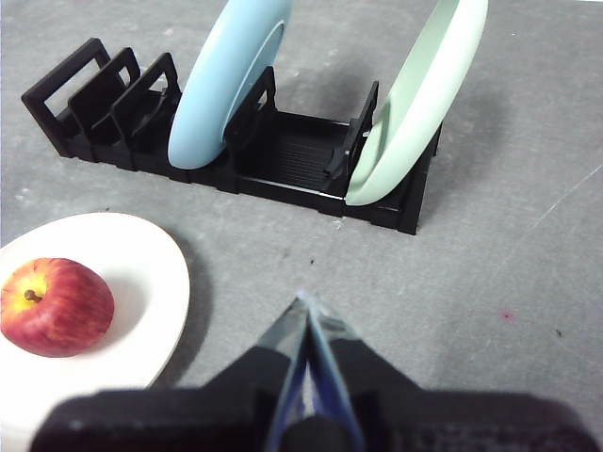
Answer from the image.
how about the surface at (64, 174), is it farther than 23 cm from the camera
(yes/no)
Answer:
Yes
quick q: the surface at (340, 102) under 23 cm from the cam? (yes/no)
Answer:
No
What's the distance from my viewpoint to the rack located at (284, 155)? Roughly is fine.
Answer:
45 cm
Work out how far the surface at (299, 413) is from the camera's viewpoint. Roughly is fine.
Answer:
11 cm
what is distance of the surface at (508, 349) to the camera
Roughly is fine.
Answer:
31 cm
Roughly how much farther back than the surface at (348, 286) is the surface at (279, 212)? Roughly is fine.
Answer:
6 cm
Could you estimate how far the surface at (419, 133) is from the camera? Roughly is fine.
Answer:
26 cm
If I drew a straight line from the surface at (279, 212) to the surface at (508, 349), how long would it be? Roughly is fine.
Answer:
23 cm
